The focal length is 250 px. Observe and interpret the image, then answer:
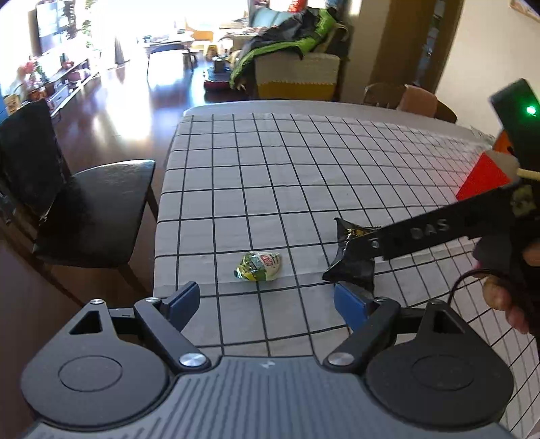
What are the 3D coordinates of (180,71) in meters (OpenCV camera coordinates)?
(-1.208, -2.148, 2.910)

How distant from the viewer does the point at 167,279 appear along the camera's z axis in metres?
0.232

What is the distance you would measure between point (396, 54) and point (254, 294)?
2688mm

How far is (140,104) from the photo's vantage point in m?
2.217

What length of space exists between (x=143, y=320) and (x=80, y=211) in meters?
0.787

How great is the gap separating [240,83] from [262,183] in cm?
184.2

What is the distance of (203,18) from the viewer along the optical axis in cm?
317.9

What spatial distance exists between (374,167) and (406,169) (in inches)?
2.99

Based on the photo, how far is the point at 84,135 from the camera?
182.4 cm

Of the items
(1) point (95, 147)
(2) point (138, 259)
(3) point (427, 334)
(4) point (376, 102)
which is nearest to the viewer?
(3) point (427, 334)

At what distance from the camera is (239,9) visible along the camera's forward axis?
3225 millimetres

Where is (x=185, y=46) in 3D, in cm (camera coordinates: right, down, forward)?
(-104.2, -228.3, 251.9)

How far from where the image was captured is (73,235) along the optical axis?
1.915 ft

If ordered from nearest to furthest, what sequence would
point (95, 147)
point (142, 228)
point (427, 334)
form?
point (427, 334) → point (142, 228) → point (95, 147)

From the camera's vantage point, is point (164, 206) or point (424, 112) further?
point (424, 112)

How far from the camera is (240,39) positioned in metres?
2.045

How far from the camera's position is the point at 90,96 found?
7.978 feet

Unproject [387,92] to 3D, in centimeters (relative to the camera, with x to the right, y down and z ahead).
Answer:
(42.4, -46.6, 72.5)

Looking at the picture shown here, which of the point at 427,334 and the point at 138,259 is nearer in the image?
the point at 427,334

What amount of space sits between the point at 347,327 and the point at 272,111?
42.3cm

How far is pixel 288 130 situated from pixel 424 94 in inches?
27.39

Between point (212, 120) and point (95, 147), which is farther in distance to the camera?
point (95, 147)

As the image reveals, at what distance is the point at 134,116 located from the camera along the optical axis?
2036 millimetres
